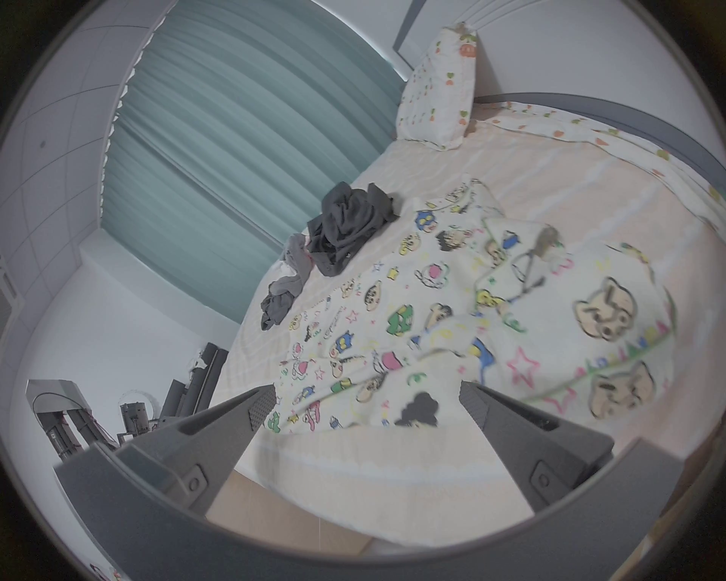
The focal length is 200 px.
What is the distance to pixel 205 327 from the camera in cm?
216.5

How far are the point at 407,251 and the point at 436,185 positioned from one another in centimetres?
20.4

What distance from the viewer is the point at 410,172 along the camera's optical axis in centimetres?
53.6

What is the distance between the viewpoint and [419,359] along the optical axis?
19.0 cm

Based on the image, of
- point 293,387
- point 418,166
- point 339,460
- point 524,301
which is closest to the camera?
point 524,301

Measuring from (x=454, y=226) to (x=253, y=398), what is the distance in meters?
0.309

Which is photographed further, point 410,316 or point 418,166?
point 418,166

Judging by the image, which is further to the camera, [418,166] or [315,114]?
[315,114]

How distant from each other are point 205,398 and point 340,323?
258.9cm

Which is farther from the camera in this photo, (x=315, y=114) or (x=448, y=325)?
(x=315, y=114)

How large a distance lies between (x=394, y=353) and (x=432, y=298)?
9.0 centimetres

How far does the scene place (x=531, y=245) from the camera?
0.143 meters

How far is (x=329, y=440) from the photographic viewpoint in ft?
0.762

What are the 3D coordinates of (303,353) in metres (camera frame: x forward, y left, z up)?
(0.410, 0.130, -0.137)

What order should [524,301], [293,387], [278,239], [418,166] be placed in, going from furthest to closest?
[278,239] > [418,166] > [293,387] > [524,301]

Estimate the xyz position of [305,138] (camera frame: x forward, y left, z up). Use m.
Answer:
(1.172, 0.418, 1.110)

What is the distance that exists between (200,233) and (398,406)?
7.545 ft

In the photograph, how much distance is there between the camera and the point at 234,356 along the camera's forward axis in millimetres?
964

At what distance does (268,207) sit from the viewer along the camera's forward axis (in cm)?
150.3

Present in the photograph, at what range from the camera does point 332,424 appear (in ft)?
0.748

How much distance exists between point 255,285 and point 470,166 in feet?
7.396

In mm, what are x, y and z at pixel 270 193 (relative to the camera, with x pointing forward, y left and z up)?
(1429, 760, 804)

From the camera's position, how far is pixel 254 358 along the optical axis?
26.23 inches
